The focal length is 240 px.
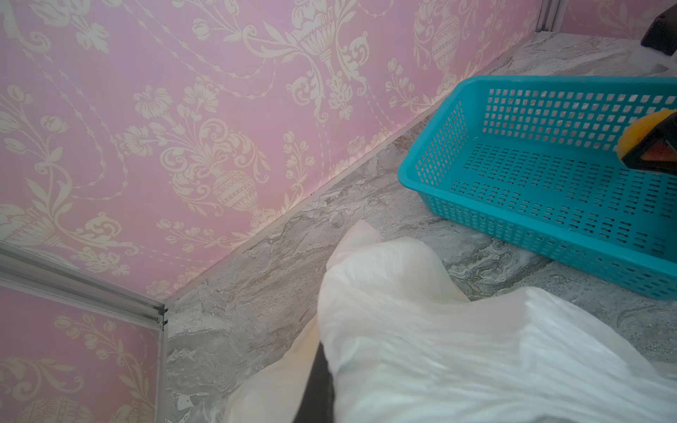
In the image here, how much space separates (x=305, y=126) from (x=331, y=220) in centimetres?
19.4

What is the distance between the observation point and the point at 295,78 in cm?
43.9

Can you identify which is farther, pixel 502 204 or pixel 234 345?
pixel 234 345

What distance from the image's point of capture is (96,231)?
0.43 meters

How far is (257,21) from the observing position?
368mm

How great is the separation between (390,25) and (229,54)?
12.22 inches

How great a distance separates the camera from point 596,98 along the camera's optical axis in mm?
352

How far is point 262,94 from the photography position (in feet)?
1.40

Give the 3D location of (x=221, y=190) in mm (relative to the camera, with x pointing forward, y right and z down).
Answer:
(490, -237, -34)

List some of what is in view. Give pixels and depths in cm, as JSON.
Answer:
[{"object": "teal perforated basket", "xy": [439, 146], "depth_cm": 42.9}]

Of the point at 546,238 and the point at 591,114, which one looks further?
the point at 591,114

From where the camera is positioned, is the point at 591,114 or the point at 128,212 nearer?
the point at 591,114

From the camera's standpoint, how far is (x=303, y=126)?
0.50 metres

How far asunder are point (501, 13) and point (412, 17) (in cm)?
28.3

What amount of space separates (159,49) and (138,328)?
52.7 cm

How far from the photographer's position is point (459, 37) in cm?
56.1

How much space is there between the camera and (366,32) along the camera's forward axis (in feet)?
1.49

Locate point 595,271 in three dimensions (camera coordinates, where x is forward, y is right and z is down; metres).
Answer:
(0.290, 0.317, 0.073)
